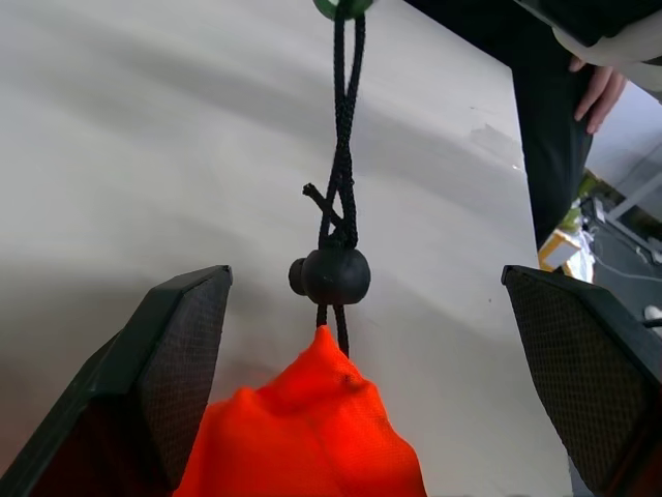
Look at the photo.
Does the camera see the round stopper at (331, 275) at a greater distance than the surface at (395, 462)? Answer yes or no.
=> Yes.
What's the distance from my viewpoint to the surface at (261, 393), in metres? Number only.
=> 0.108
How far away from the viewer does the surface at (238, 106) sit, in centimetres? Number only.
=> 22.1
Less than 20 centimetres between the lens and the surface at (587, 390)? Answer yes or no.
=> Yes.
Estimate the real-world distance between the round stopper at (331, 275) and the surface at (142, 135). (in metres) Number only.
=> 0.114
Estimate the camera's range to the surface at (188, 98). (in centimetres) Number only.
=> 20.7
